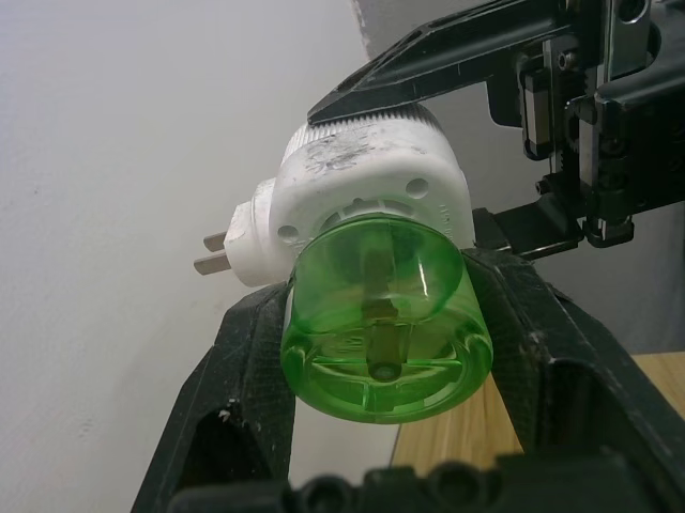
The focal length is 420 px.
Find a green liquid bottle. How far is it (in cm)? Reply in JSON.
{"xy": [386, 346], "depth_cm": 8.0}
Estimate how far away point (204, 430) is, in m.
0.062
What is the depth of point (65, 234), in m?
0.230
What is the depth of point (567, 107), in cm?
11.9
